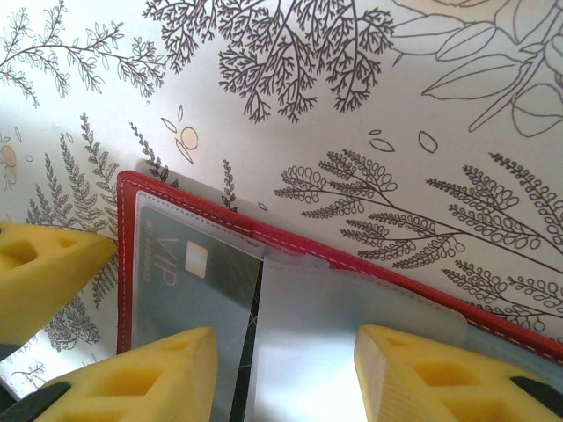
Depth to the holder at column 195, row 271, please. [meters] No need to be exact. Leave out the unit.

0.12

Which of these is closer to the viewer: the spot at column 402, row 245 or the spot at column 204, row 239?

spot at column 402, row 245

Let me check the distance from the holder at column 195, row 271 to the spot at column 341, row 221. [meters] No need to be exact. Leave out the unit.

0.05

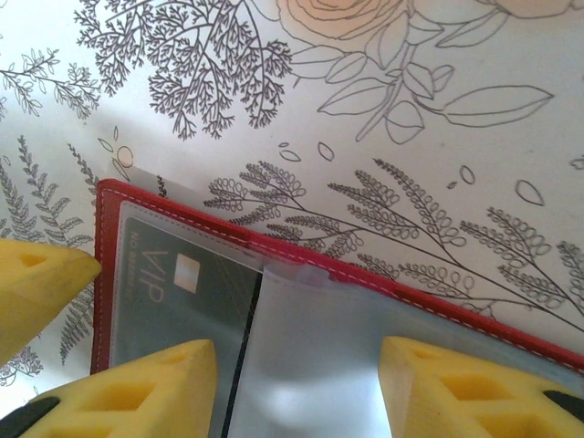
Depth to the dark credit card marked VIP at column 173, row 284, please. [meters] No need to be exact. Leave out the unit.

0.12

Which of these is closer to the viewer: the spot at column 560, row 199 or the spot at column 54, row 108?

spot at column 560, row 199

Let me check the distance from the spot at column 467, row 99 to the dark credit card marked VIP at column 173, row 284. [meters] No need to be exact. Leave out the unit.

0.10

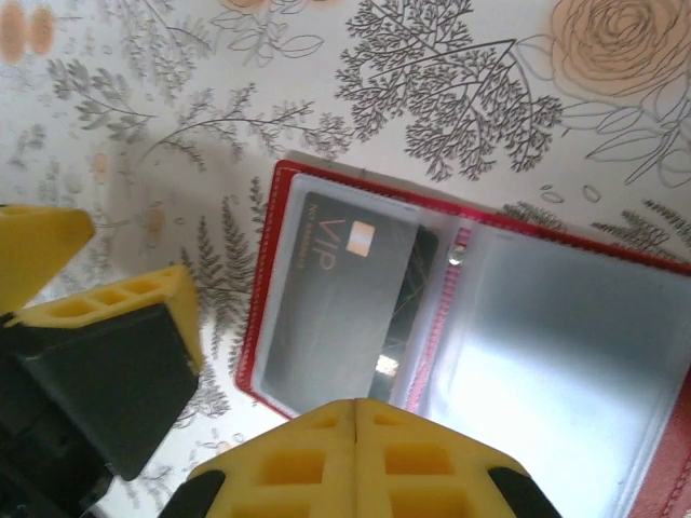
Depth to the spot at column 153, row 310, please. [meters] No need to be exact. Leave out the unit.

0.13

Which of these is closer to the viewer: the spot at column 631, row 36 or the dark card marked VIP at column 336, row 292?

spot at column 631, row 36

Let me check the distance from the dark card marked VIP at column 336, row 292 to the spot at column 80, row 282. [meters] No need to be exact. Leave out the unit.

0.19

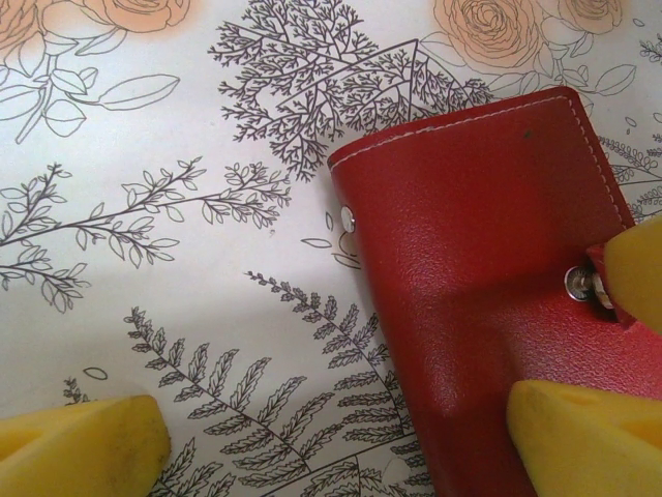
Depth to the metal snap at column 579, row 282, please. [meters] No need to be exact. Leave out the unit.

0.10

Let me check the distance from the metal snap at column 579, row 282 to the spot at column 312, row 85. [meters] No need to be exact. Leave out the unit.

0.09

